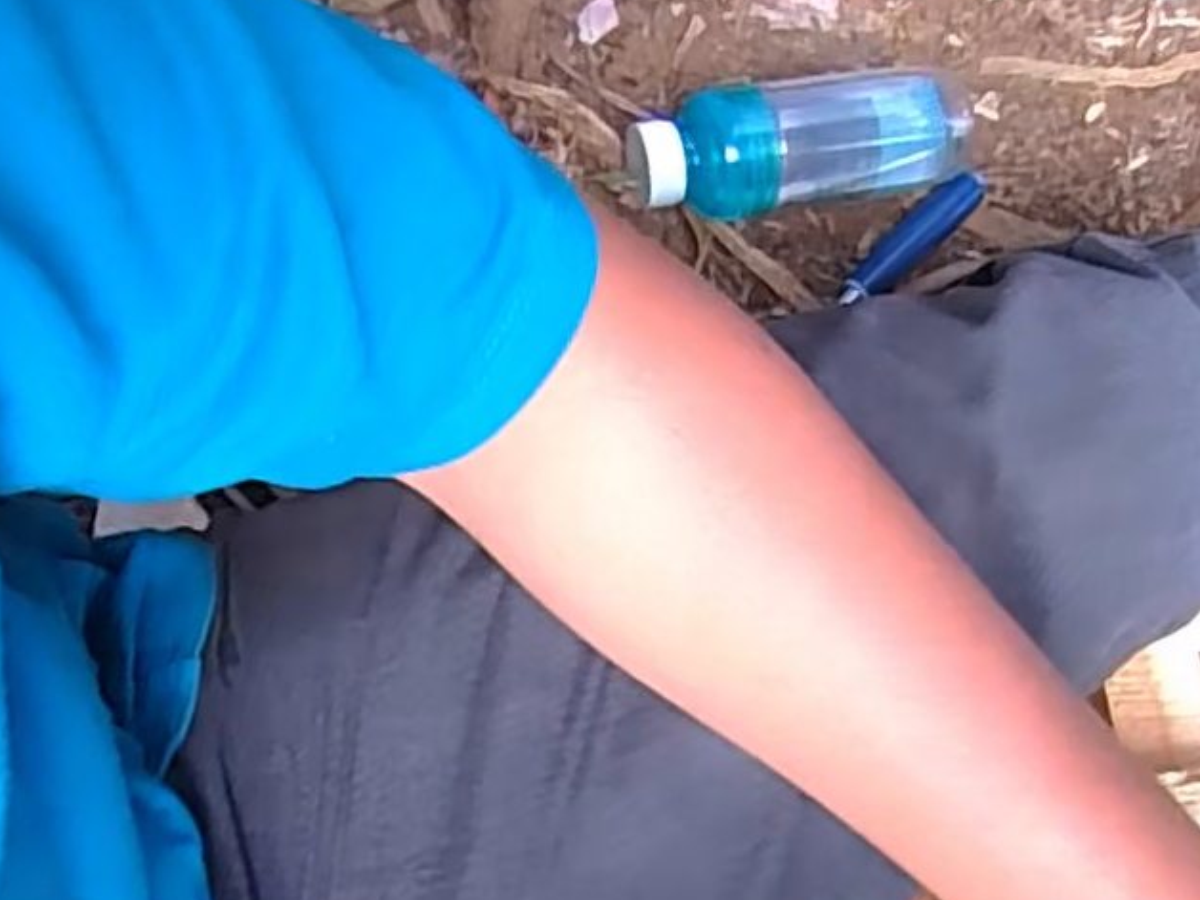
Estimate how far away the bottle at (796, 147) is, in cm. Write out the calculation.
Endpoints: (627, 174), (971, 115)
Real size ≈ 19.6 cm
Apparent size = √((971 − 627)² + (174 − 115)²) = 349 px
Focal length ≈ 1270 px
Distance from the camera = focal length × real size ÷ apparent size = 1270 × 19.6 ÷ 349 = 71.3 cm
